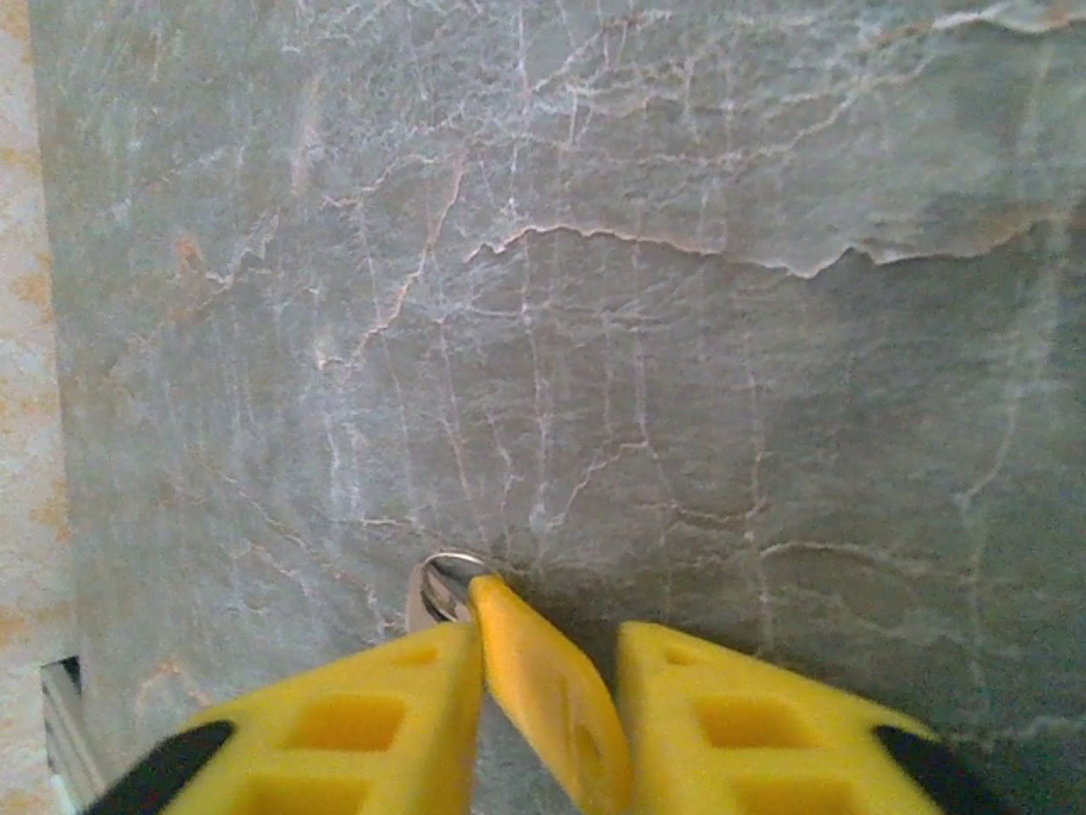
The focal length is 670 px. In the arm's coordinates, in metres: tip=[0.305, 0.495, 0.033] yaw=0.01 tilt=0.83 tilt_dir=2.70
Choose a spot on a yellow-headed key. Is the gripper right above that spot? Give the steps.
Yellow-headed key: pixel (535, 681)
Spot straight below the gripper: (552, 651)
Offset right in the picture ≈ -0.001 m
Offset up in the picture ≈ -0.004 m
Picture right, in the arm's axes = (cos(yaw), sin(yaw)) = (cos(0.01), sin(0.01)) = (1.000, 0.010)
Picture up, in the arm's axes = (-sin(yaw), cos(yaw)) = (-0.010, 1.000)
Move = offset right * picture right + offset up * picture up = -0.001 * (1.000, 0.010) + (-0.004) * (-0.010, 1.000) = (-0.001, -0.004) m
Goal = tip + move = (0.305, 0.495) + (-0.001, -0.004) = (0.304, 0.491) m
Length of the move = sqrt((-0.001)^2 + (-0.004)^2) = 0.004 m
Lined up (within 0.02 m)? 0.004 < 0.02, so yes
